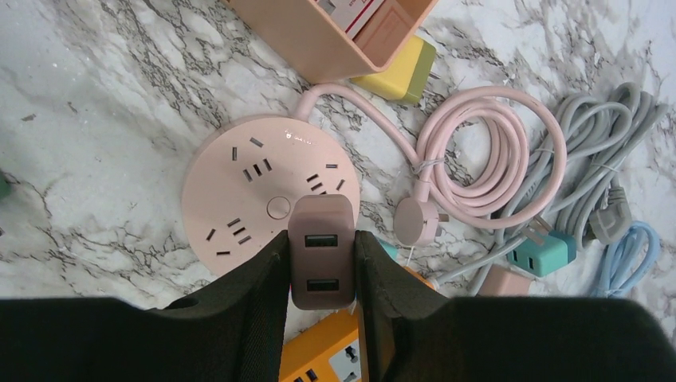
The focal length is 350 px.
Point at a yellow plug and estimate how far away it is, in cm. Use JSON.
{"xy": [398, 83], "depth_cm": 22.3}
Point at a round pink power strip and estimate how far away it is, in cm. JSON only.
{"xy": [271, 162], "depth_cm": 20.0}
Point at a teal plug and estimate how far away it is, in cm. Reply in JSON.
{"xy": [538, 259], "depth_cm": 30.5}
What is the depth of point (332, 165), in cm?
21.5
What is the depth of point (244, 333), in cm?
7.5
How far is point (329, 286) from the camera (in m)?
0.134
